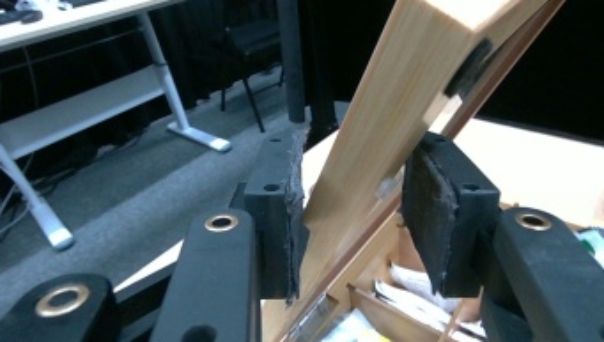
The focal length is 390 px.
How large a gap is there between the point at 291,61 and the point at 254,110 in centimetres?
57.1

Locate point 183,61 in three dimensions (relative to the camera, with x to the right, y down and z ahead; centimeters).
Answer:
(-68.7, -64.1, 229.0)

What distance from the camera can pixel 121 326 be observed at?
67 mm

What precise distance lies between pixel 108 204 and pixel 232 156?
1.857ft

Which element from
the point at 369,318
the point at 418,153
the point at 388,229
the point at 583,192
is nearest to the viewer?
the point at 418,153

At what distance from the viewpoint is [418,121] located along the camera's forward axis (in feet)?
0.25

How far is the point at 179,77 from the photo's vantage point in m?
2.30

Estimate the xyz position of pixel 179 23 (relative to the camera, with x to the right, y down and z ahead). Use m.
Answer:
(-0.685, -0.831, 2.217)

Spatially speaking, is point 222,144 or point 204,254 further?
point 222,144

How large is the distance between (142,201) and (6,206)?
23.95 inches

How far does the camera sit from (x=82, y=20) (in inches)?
52.39

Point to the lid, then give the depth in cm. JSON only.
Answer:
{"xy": [411, 84], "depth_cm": 7.1}

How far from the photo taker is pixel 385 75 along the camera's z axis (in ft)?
0.24

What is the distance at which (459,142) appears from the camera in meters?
0.51

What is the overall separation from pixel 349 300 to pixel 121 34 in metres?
1.85

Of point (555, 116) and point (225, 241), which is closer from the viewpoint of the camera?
point (225, 241)

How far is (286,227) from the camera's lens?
0.08 metres

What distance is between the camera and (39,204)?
5.530 ft
